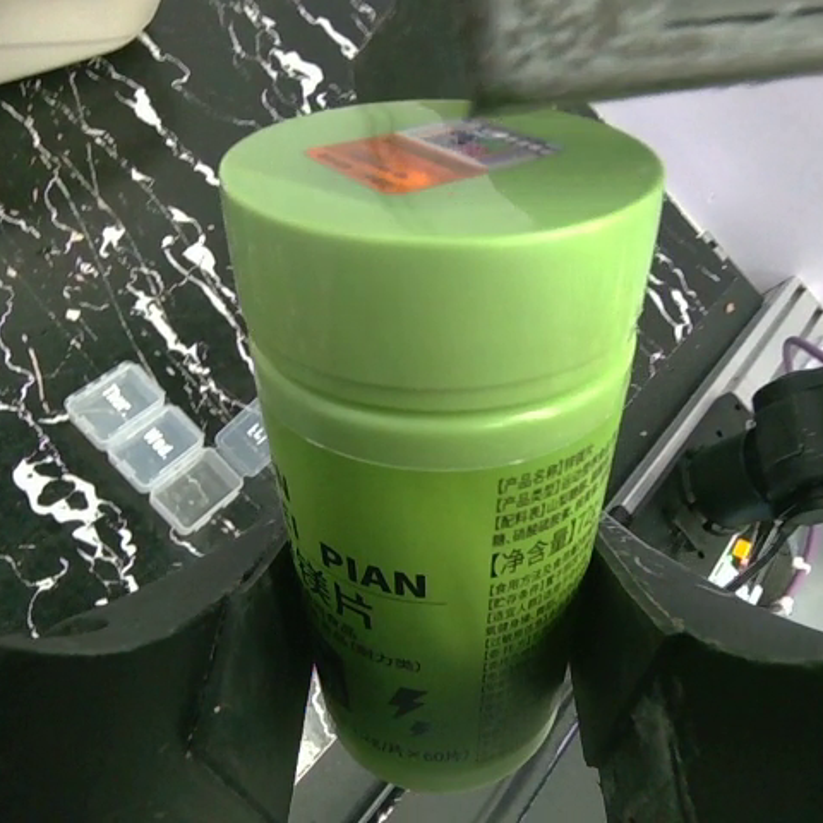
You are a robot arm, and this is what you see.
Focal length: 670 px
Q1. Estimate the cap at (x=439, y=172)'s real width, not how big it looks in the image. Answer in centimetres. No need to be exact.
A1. Approximately 4 centimetres.

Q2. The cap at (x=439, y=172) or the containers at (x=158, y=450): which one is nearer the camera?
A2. The closer one is the cap.

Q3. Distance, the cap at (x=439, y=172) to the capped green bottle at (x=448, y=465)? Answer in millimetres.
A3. roughly 32 millimetres

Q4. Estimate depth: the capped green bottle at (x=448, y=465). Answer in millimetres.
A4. I'd estimate 74 millimetres.

